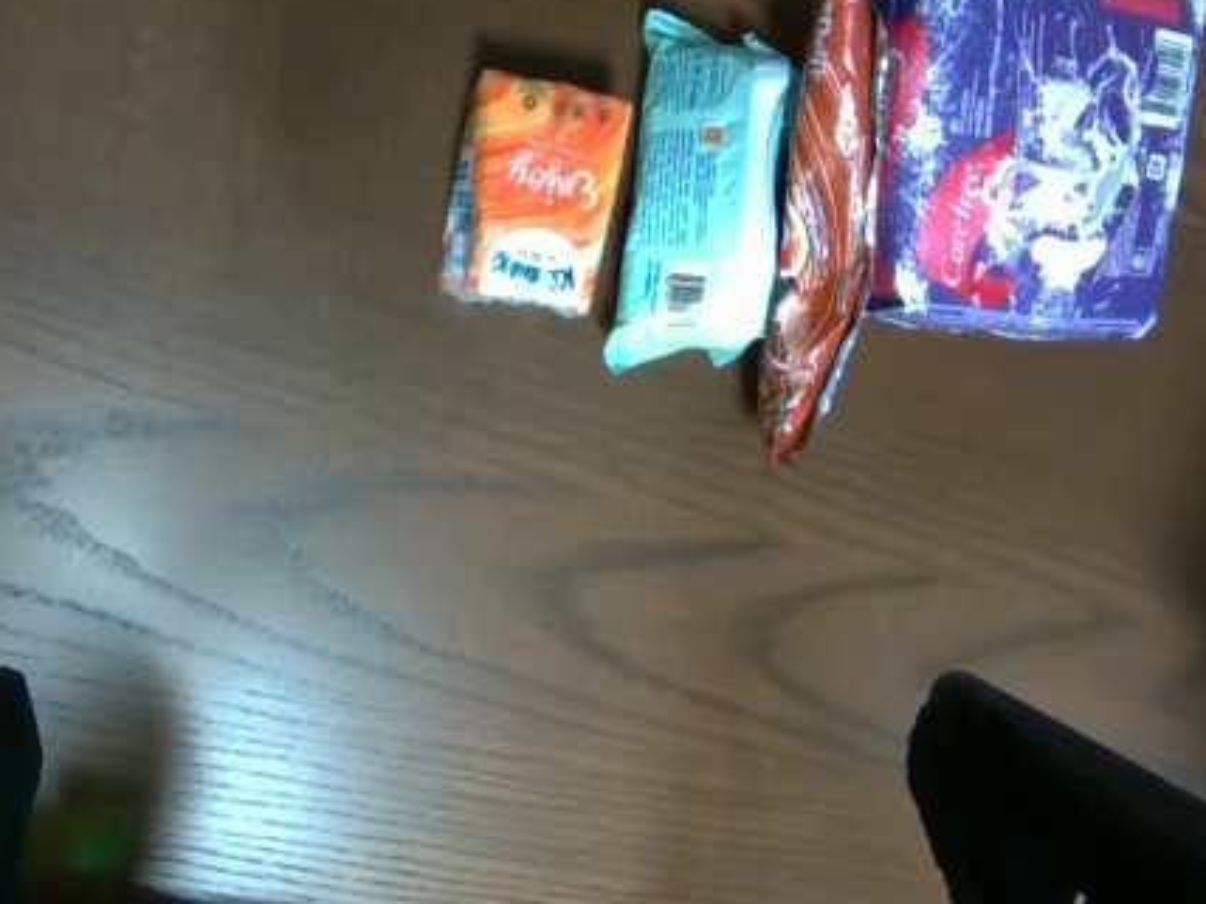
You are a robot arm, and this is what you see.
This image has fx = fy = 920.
What's the orange box's width, in centimetres? A rough figure will do. Don't use digits. -> five centimetres
